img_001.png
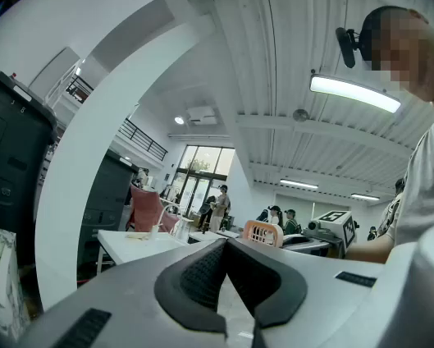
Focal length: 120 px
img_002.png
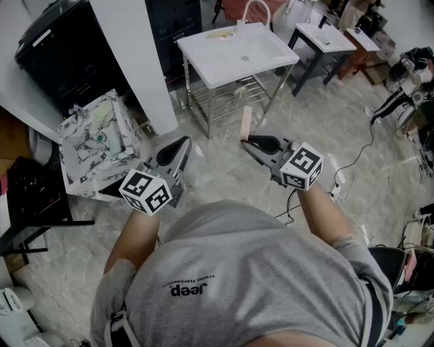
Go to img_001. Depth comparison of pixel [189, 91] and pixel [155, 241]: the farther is pixel [189, 91].
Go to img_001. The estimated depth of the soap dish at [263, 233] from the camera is 0.19 m.
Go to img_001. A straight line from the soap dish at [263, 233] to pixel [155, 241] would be 1.06 m long.
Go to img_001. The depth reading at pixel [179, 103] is 5.04 m.
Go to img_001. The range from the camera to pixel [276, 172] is 3.49 m.
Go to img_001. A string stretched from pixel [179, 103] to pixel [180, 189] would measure 4.32 m.
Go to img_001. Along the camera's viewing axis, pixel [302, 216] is 4.36 m out.
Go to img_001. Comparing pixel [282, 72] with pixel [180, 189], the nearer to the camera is pixel [282, 72].
